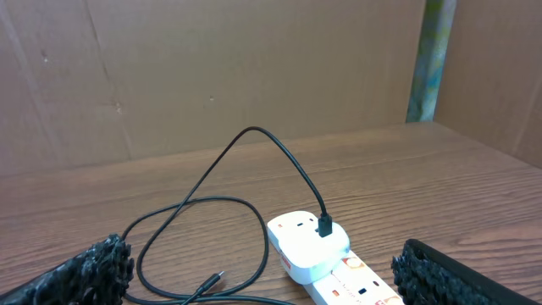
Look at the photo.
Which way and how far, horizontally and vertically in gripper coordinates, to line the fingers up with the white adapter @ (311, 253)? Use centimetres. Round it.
It's 4cm right and 13cm down.
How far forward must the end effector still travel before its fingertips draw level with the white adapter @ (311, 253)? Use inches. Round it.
5in along the approach axis.
